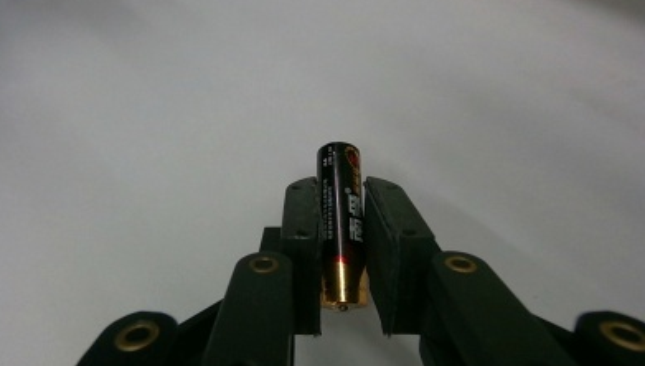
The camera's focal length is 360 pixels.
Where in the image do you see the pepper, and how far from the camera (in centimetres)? pepper not found
